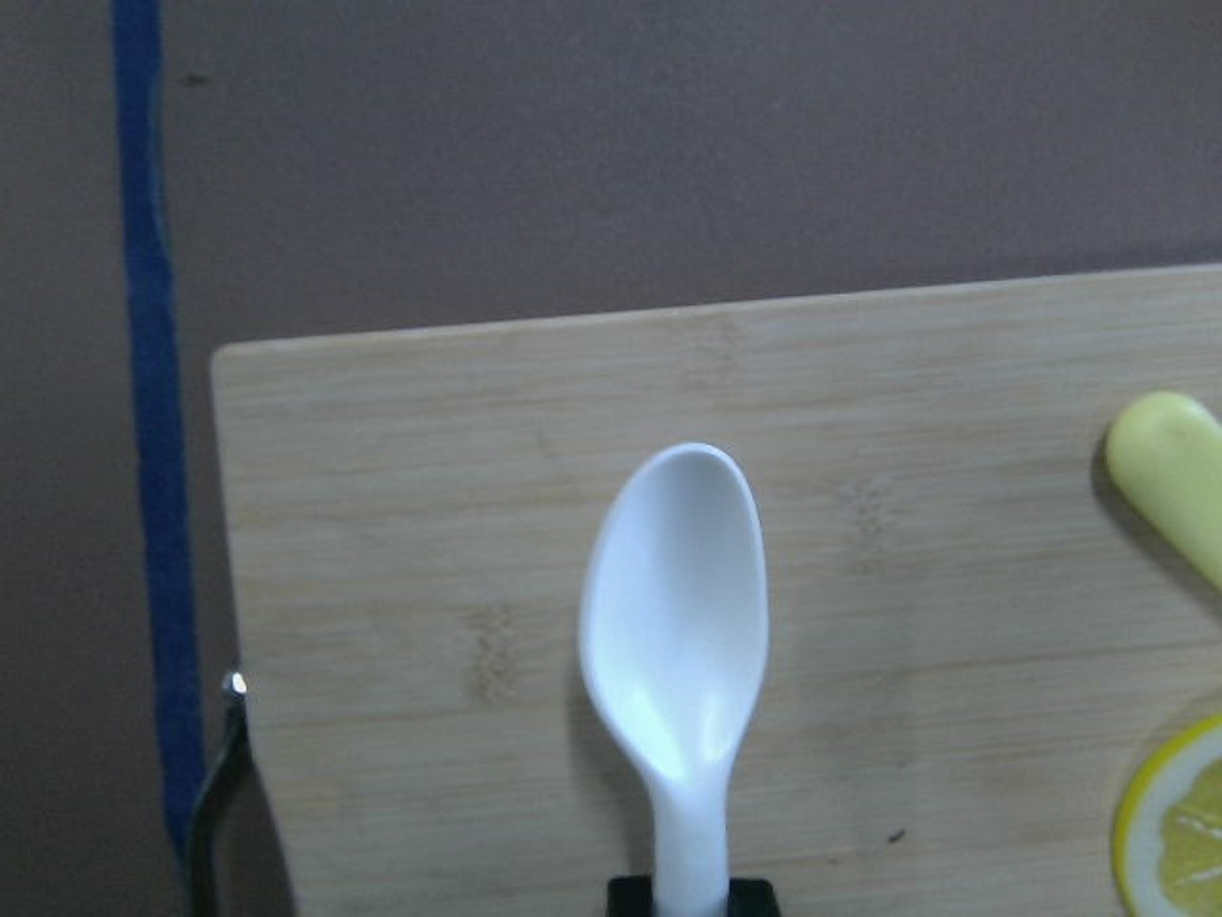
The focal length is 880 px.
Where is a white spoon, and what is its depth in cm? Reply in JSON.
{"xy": [676, 587], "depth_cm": 16.0}
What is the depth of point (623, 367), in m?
0.17
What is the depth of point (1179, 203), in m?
0.18
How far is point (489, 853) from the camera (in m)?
0.17
